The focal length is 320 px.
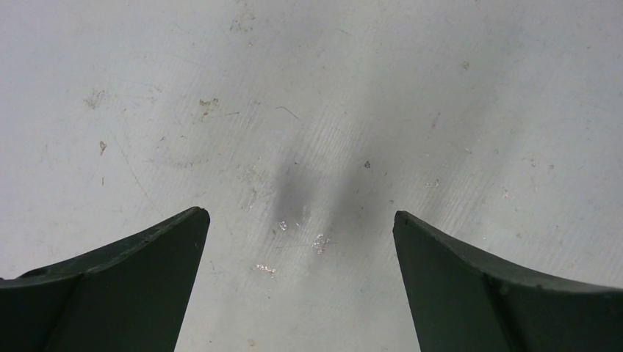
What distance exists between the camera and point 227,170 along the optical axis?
9.58 inches

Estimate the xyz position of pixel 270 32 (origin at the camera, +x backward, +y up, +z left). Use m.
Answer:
(-0.231, 0.108, 0.028)

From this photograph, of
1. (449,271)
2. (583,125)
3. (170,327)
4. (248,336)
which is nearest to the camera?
(449,271)

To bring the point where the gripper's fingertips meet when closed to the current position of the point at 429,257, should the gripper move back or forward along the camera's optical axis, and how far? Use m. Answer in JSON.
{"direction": "back", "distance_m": 0.046}

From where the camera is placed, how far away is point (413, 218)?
12.8 cm

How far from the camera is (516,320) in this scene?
0.197 ft

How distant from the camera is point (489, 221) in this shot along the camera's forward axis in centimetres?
22.0

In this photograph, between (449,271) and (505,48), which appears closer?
(449,271)

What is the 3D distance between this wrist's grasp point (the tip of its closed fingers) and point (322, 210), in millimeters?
87

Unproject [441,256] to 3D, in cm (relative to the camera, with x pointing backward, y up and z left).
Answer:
(-9.5, -2.3, -3.9)

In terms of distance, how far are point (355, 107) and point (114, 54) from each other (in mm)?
194

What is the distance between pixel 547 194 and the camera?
213mm

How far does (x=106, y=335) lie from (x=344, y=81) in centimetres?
19.9

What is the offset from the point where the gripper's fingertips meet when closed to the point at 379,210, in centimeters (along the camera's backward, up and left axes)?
(-8.0, -0.5, -5.5)

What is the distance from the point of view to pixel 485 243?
0.221 m

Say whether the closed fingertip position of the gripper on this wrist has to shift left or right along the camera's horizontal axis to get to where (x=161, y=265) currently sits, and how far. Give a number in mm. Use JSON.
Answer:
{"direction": "left", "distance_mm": 44}

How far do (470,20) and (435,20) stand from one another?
0.90 inches

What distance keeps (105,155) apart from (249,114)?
0.415ft

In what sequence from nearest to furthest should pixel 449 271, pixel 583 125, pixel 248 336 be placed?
1. pixel 449 271
2. pixel 583 125
3. pixel 248 336

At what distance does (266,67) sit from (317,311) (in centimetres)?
18.7

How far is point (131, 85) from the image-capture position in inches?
9.81

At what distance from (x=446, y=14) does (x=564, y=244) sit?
176 millimetres

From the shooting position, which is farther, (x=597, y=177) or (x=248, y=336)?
(x=248, y=336)

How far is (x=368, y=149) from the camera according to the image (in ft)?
0.747

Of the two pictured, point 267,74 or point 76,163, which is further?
point 76,163

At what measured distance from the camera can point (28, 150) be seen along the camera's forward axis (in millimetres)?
266

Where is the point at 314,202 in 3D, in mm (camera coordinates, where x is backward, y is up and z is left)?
(-236, -16, -4)
